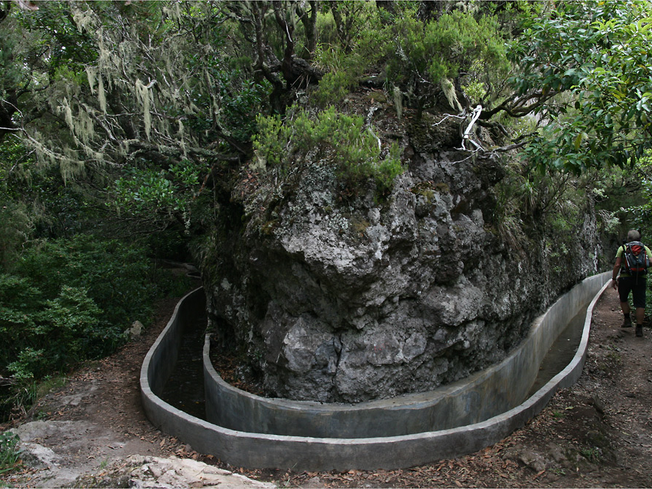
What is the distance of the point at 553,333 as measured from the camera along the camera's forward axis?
10.7 meters

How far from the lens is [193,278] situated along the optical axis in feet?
52.7

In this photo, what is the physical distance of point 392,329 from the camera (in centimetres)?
671

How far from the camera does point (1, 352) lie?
819cm

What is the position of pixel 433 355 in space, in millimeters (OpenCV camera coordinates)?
(1561, 1622, 6842)

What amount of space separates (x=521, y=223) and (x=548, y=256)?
5.54 feet

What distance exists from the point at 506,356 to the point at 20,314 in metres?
8.13

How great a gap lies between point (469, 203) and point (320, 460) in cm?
462

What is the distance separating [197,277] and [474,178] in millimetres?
10640

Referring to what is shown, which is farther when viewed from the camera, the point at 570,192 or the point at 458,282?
the point at 570,192

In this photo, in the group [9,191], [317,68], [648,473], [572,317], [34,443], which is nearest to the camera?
[648,473]

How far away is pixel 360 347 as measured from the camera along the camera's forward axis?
654 cm

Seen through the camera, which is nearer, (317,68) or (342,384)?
(342,384)

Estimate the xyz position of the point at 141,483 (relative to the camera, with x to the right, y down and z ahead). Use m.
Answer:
(-1.68, 2.18, 4.38)

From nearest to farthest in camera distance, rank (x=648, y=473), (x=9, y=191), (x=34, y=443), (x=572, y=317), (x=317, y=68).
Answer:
(x=648, y=473) → (x=34, y=443) → (x=317, y=68) → (x=9, y=191) → (x=572, y=317)

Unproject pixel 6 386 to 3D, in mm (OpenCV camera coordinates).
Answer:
(-5157, 2304, 7847)

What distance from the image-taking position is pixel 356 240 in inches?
248

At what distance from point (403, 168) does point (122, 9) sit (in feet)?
21.9

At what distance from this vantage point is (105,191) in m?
11.0

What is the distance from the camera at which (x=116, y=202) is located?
9.44 metres

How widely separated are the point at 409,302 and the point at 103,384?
223 inches

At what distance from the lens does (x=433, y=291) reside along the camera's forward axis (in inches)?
278

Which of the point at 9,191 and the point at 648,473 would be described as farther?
the point at 9,191
